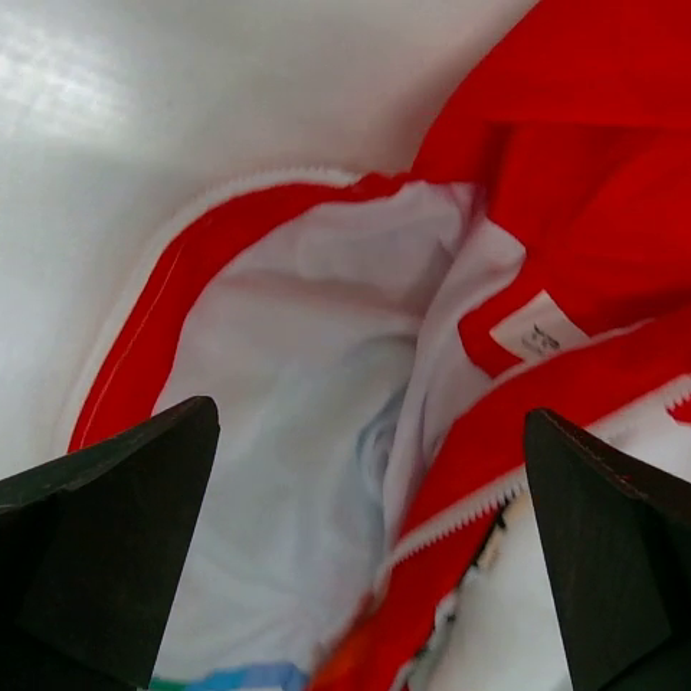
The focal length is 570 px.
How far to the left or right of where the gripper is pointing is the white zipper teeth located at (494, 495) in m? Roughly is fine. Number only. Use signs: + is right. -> +0.05
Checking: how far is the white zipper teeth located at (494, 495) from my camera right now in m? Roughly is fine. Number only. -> 0.22
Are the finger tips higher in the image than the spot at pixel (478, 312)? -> no
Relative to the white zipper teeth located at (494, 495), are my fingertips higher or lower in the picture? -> higher
